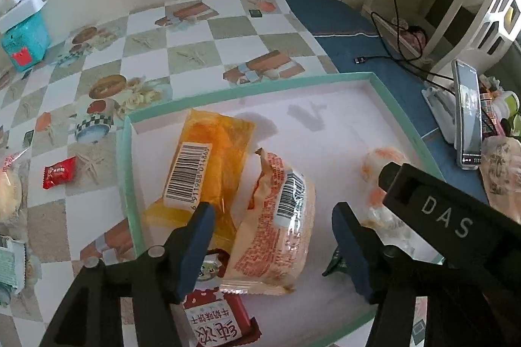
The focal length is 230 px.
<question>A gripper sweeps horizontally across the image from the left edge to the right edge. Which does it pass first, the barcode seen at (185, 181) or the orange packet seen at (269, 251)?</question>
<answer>The barcode</answer>
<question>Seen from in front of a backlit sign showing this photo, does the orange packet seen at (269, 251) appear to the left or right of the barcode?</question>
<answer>Right</answer>
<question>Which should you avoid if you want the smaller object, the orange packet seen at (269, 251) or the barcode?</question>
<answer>The orange packet</answer>
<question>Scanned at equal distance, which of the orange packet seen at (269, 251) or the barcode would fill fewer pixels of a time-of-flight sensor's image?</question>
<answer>The barcode</answer>
